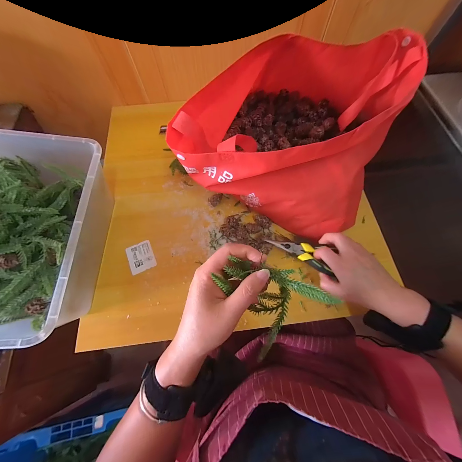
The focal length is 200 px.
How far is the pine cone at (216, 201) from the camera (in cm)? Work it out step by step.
Edge pixels: (208, 198), (223, 198)
Actual span ~ 3.2 cm
Apparent span = 223 - 208 = 15 px
Distance from the camera = focal length * actual span / apparent span = 200 * 3.2 / 15 = 42.7 cm
